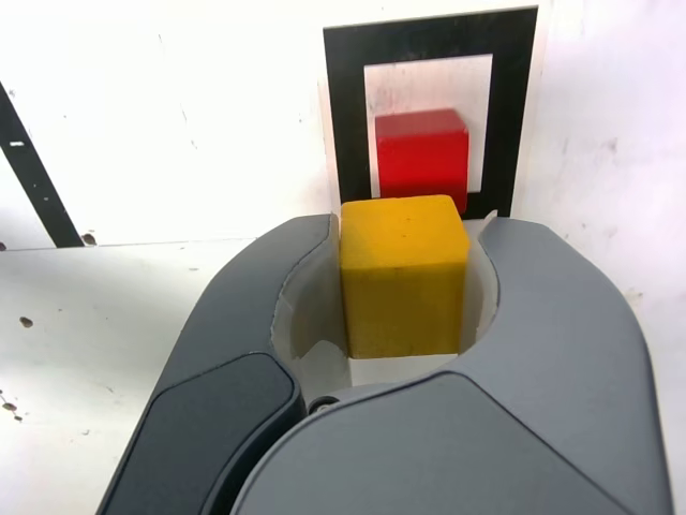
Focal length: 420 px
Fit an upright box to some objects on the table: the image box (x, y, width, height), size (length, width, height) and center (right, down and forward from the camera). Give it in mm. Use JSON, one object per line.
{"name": "red cube", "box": [375, 109, 94, 105], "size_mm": [41, 40, 35], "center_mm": [38, -50, 209]}

